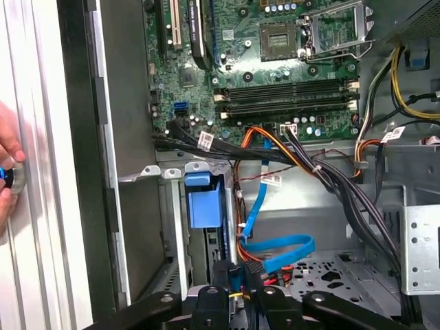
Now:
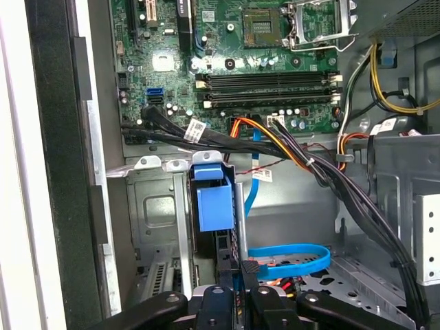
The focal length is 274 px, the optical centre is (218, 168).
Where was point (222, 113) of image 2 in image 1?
[239, 123]
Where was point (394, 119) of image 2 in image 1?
[404, 127]
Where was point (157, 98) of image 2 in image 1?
[182, 111]
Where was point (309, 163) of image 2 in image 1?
[315, 170]
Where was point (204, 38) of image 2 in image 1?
[222, 56]
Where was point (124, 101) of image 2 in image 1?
[154, 114]
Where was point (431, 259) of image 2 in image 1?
[414, 269]
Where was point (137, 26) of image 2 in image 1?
[167, 49]
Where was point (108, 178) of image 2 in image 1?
[120, 182]
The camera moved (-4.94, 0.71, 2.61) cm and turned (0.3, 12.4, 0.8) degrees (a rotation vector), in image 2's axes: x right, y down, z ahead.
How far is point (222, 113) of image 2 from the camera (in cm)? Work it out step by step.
Same point in image 1: (239, 123)
Lens distortion: small
Corrected for the turn = (239, 123) rotated by (-0.3, -12.4, -0.8) degrees = (179, 124)
Shift in x = 179 - 222 = -43 px
Pixels from centre = 179 - 218 = -39 px
Depth = (focal length * move right - pixels from centre * move ahead) / shift = (274 * (-4.94) - (-39) * 2.61) / (-43) = (-1353.56 - (-101.79)) / (-43) = -1251.77 / (-43) = 29.1 cm
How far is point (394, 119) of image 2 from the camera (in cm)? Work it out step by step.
Same point in image 1: (404, 127)
Lens distortion: small
Corrected for the turn = (404, 127) rotated by (-0.3, -12.4, -0.8) degrees = (327, 131)
Shift in x = 327 - 394 = -67 px
Pixels from centre = 327 - 218 = 109 px
Depth = (focal length * move right - pixels from centre * move ahead) / shift = (274 * (-4.94) - 109 * 2.61) / (-67) = (-1353.56 - 284.49) / (-67) = -1638.05 / (-67) = 24.4 cm
